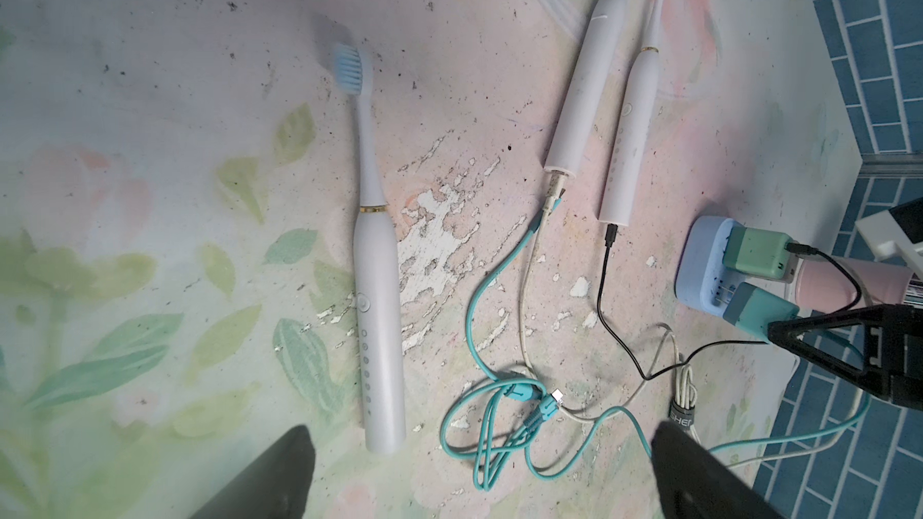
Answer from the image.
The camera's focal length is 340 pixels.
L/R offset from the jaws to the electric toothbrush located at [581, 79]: Right: 7.3 cm.
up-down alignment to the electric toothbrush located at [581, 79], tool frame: Up: 6.8 cm.
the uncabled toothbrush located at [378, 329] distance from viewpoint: 19.0 cm.
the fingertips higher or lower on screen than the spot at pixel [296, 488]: Higher.
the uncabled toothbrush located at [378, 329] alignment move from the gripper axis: Left: 5.7 cm, then down: 4.2 cm.
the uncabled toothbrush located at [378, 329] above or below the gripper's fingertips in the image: Above.
